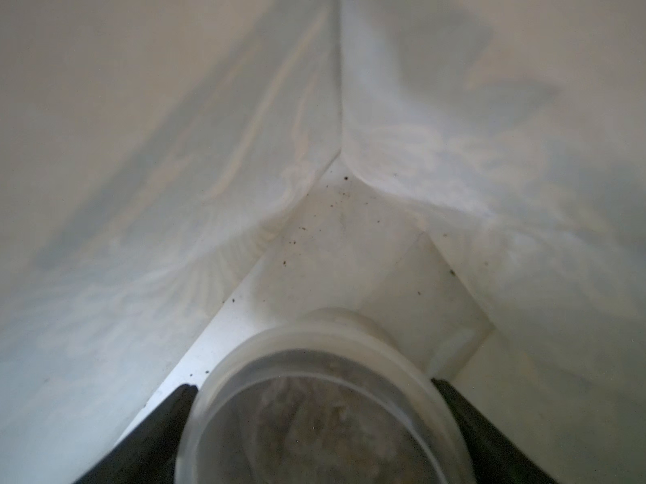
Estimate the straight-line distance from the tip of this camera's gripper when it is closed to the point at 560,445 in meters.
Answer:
0.092

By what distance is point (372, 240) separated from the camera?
0.475ft

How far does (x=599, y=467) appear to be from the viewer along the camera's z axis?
3.84 inches

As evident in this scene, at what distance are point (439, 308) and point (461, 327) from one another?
0.036 feet

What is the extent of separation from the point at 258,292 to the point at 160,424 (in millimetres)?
96

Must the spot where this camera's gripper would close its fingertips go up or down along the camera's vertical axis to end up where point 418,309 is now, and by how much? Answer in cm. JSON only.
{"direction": "up", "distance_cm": 2.1}

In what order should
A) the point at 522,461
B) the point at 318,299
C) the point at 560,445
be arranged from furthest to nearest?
the point at 318,299, the point at 560,445, the point at 522,461

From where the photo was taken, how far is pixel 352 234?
150 millimetres

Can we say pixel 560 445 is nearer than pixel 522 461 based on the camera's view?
No

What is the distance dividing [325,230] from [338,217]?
0.39 inches

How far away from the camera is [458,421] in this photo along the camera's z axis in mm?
76

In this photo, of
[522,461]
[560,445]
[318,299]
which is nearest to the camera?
[522,461]

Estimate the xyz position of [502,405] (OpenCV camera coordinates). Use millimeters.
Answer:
(71, 60, 111)

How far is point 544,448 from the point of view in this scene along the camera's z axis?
0.340 feet

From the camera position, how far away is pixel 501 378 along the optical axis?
112 millimetres

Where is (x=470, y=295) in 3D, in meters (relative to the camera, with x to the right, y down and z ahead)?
(0.065, 0.022, 0.122)

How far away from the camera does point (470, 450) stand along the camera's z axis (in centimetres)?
7.0

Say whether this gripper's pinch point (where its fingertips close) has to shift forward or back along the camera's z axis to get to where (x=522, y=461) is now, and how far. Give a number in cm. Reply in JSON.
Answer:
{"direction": "back", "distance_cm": 3.3}

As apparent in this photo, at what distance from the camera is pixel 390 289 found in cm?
13.6

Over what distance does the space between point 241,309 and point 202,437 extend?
0.097 m

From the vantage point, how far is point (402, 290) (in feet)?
0.440

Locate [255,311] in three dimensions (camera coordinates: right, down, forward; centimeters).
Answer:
(-4.1, 4.0, 16.5)

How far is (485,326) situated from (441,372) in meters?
0.026

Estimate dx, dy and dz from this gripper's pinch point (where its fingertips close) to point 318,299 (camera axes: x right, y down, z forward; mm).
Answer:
(0, -21, 55)

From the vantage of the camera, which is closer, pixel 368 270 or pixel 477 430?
pixel 477 430

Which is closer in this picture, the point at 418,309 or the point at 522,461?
the point at 522,461

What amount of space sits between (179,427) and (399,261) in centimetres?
10.8
